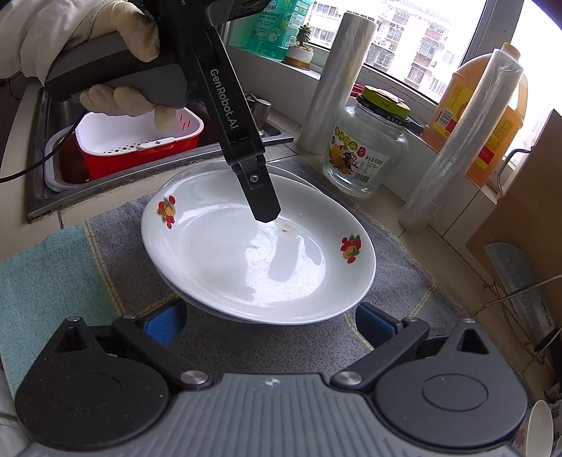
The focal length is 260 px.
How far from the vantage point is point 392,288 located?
257mm

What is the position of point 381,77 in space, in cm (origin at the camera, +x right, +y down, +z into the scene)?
(23.4, -34.9, 44.3)

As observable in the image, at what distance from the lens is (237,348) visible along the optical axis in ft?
0.588

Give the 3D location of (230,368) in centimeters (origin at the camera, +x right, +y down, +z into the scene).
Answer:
(-2.9, 9.1, 16.9)

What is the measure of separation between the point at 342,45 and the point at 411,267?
0.327m

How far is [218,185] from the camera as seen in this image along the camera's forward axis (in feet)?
0.688

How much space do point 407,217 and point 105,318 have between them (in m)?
0.386

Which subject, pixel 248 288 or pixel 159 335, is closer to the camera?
pixel 159 335

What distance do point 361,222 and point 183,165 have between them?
24.1cm

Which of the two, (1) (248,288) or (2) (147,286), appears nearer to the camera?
(1) (248,288)

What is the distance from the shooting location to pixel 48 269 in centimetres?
16.8

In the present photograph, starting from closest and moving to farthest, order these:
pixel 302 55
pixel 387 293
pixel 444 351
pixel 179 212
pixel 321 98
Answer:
pixel 444 351 → pixel 179 212 → pixel 387 293 → pixel 321 98 → pixel 302 55

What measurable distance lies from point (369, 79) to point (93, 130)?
56.0cm

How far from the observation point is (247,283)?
16.2cm

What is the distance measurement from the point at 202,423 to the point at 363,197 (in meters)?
0.382

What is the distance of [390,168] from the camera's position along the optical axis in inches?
13.24

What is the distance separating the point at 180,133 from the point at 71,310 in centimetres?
36.0

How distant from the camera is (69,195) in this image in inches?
8.79

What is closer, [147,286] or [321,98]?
[147,286]

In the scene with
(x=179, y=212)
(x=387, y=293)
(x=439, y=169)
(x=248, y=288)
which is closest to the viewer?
(x=248, y=288)

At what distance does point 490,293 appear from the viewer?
0.316m

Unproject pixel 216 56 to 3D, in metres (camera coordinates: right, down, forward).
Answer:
(-0.027, -0.091, 0.103)

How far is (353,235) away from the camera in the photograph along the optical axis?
0.199 meters
